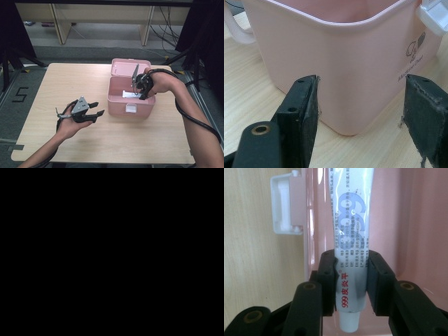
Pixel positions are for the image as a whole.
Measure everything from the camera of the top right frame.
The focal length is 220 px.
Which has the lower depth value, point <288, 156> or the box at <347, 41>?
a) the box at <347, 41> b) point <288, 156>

b

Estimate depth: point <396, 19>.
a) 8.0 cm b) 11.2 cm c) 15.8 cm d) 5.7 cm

c

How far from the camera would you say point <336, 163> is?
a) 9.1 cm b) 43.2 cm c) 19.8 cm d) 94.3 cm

c

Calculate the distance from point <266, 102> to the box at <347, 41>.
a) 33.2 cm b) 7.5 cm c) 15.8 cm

c

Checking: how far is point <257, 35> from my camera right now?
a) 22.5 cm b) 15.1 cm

a

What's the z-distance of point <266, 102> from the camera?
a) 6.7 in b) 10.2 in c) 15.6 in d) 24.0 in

b

